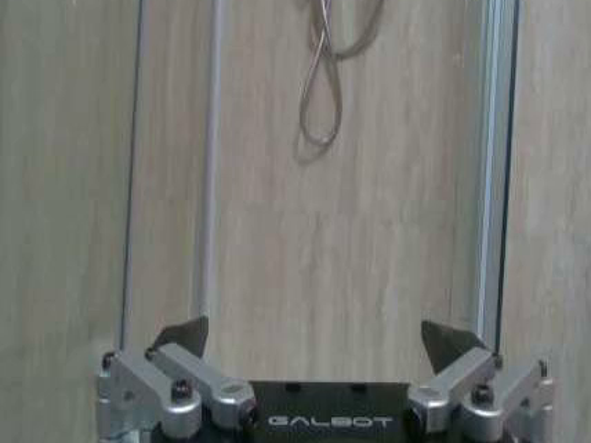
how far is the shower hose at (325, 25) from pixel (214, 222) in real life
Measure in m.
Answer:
0.538 m
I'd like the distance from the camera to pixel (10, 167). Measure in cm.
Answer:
The camera is 72.4 cm from pixel (10, 167).
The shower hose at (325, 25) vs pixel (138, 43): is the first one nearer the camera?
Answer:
No
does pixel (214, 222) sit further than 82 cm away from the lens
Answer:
Yes
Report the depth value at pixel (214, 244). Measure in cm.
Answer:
135.1 cm, roughly.
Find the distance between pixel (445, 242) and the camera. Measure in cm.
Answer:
Around 116.8 cm.
